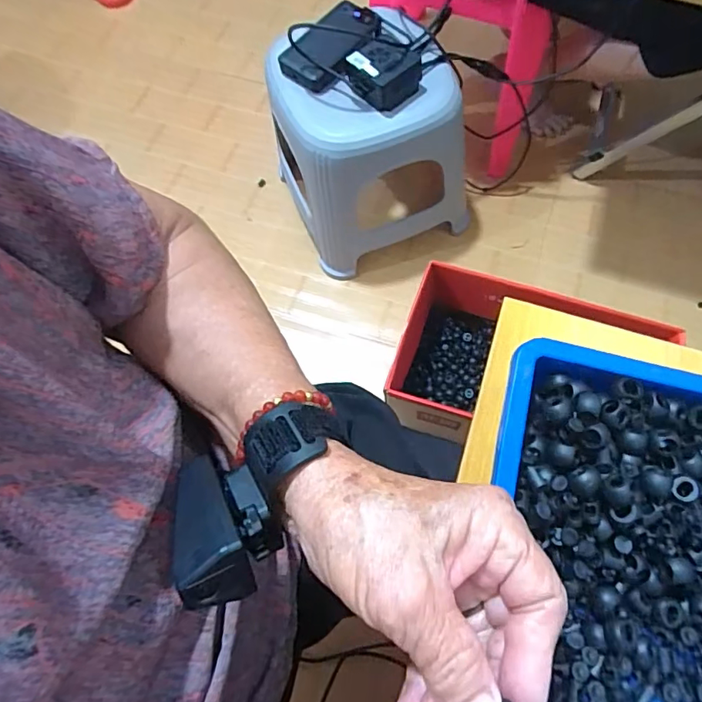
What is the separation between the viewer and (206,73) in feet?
3.836

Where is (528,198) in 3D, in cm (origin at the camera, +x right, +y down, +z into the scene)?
(37.7, -32.1, 96.6)

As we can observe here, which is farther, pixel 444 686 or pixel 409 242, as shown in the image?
pixel 409 242

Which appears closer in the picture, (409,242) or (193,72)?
(409,242)

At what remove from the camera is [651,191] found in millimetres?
930

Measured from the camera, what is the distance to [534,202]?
0.963 m

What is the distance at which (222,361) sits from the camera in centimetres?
27.7

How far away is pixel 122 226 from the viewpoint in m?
0.266

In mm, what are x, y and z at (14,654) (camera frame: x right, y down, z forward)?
(-115, 106, 200)

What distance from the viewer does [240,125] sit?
1.123 m

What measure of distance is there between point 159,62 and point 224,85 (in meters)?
0.191

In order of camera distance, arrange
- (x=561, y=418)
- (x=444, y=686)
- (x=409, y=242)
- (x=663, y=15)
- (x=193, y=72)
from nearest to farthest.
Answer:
1. (x=444, y=686)
2. (x=561, y=418)
3. (x=663, y=15)
4. (x=409, y=242)
5. (x=193, y=72)

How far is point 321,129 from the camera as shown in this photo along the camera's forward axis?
2.314ft

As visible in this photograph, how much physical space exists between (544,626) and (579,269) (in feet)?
2.790

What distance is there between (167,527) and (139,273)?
0.134 metres

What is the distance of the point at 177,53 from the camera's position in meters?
1.200

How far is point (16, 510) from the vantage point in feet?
0.708

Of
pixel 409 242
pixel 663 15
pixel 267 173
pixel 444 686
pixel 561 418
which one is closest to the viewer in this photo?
pixel 444 686

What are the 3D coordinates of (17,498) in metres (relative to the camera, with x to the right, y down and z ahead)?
(-0.125, 0.056, 0.217)

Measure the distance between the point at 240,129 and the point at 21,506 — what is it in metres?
1.067

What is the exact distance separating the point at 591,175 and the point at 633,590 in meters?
0.907

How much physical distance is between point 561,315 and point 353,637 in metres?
0.607

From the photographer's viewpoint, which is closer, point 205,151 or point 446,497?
point 446,497
